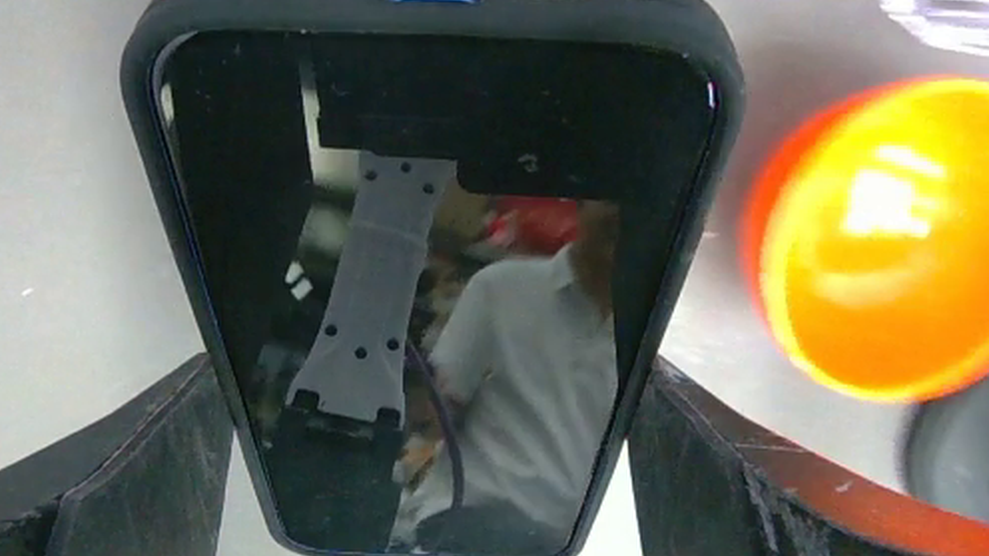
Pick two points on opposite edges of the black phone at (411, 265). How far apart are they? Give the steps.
Real span ~ 7.2 cm
Opposite edges: (176, 258), (682, 275)
Span in the image = sqrt((682 - 176)**2 + (275 - 258)**2) = 506 px
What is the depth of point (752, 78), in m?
0.297
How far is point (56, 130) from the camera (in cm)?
27.0
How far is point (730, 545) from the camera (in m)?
0.093
